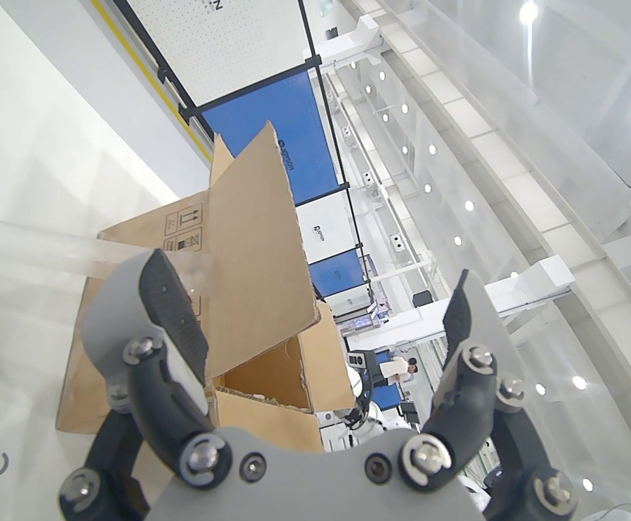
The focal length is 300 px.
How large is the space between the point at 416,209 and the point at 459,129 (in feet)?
7.169

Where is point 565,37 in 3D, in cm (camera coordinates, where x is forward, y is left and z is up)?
(361.2, -334.8, 299.6)

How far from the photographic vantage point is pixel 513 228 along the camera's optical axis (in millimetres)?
4944

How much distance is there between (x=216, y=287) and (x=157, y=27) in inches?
94.20

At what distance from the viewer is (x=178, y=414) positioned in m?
0.069

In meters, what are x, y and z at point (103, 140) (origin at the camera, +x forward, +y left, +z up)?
(0.434, 0.321, 0.182)

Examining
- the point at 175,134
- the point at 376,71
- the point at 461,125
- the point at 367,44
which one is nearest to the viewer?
the point at 175,134

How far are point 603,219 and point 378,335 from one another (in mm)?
4059

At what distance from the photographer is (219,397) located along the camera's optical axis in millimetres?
235

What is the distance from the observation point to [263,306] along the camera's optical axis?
208 millimetres

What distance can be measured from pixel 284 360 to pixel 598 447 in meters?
6.570

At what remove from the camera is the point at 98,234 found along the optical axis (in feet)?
1.219

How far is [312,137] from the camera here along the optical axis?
2.815m

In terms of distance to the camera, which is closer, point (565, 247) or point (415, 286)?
point (565, 247)

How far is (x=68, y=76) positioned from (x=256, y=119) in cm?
148.8

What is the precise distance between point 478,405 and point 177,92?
2.774 meters

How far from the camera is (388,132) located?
7499 mm

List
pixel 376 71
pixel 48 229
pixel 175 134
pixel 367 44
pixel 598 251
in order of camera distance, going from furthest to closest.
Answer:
pixel 376 71 > pixel 367 44 > pixel 598 251 > pixel 175 134 > pixel 48 229

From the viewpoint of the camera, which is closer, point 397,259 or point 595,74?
point 595,74

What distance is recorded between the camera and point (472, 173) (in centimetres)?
544.1

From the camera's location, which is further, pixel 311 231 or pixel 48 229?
pixel 311 231

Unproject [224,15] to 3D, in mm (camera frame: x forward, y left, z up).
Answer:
(1859, 595, 1605)

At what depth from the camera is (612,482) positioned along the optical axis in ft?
13.383
